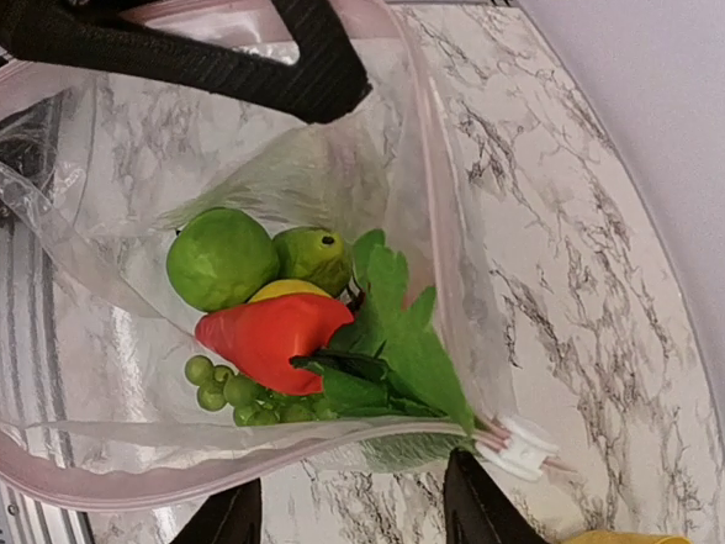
nearer the camera, point (5, 375) or point (540, 52): point (5, 375)
deeper of point (282, 104) and point (405, 384): point (405, 384)
point (471, 518) camera depth (m): 0.078
point (694, 331) depth estimate (m): 0.435
point (572, 149) distance from viewpoint (m): 0.491
spatial distance point (5, 375) to point (694, 331) (m): 0.792
point (572, 149) / point (540, 52) distance (m): 0.187
